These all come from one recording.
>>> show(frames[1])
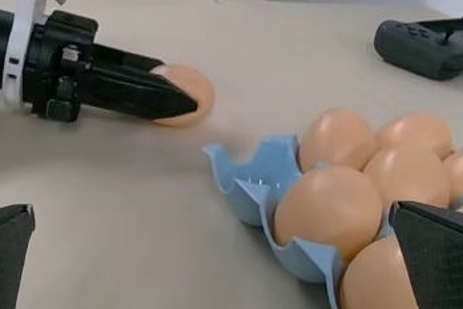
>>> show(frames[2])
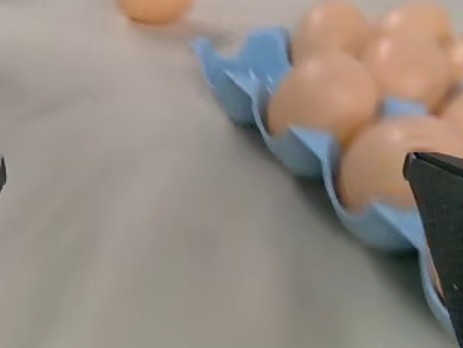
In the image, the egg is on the right.
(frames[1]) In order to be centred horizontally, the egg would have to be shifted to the left.
